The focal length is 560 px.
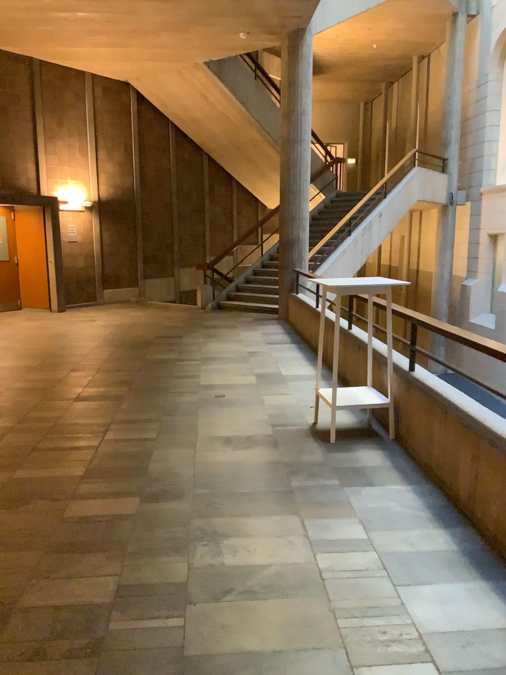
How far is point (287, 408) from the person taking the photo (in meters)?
4.86

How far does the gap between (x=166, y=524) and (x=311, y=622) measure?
3.37ft

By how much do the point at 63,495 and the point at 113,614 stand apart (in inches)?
46.0

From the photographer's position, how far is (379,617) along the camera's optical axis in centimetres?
225

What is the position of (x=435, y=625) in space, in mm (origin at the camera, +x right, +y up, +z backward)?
(719, -1158, -2207)

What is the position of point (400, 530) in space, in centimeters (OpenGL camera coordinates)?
(77, -104, -292)

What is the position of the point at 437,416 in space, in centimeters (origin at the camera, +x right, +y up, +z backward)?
(116, -54, -350)

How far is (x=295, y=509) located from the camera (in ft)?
10.3

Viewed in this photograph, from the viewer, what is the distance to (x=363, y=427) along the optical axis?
440 centimetres

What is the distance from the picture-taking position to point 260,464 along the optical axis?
374 centimetres

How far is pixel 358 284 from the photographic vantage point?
4.02 meters

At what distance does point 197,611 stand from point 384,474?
1708mm

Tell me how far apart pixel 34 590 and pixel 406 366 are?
285 centimetres

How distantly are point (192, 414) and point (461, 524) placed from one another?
2386 mm

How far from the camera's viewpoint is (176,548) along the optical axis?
274 cm

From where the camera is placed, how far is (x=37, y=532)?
288cm

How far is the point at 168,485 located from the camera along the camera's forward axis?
342 cm

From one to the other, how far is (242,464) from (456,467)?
1.34 meters
